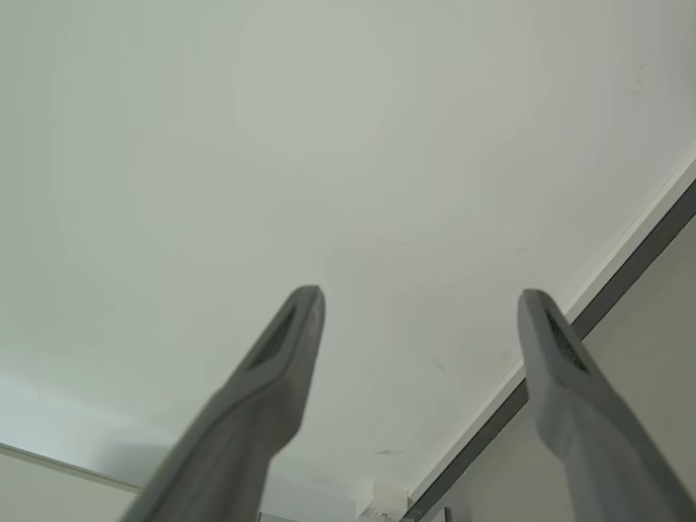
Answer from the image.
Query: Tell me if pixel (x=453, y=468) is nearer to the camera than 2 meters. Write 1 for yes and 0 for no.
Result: 1
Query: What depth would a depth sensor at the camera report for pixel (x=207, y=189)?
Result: ~0.758 meters
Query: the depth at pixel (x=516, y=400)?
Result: ~0.912 meters
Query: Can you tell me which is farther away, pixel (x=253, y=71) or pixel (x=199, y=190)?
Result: Pixel (x=199, y=190)
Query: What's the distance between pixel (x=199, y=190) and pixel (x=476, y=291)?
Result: ~0.451 meters
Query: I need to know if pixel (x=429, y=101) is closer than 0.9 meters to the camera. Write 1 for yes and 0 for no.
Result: 1
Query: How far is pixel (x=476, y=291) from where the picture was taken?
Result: ~0.801 meters
